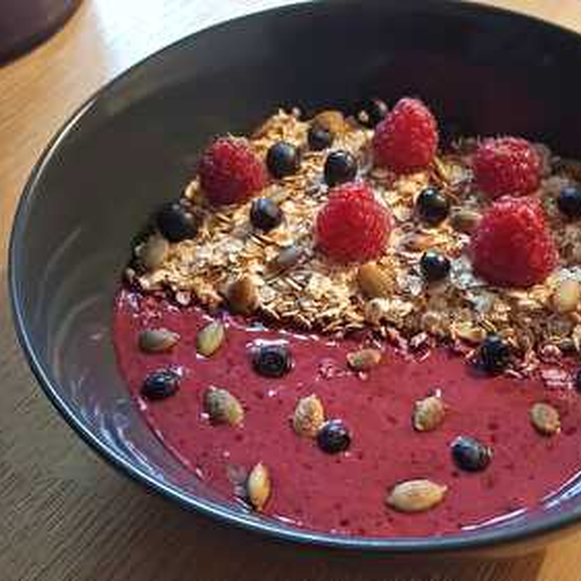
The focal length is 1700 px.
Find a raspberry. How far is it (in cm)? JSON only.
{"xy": [513, 245], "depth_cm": 40.6}
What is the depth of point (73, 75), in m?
0.49
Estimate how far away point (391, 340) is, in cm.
40.6
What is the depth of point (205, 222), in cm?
43.1
